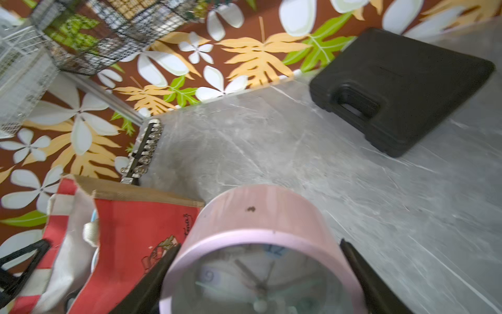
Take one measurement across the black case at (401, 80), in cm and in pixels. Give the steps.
True size ~ 23.5 cm
Edge pixels: (360, 35), (439, 122)
Apparent size = sqrt((439 - 360)**2 + (122 - 35)**2) = 118 px
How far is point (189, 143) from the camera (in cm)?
61.2
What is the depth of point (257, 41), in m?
0.475
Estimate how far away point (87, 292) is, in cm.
23.0
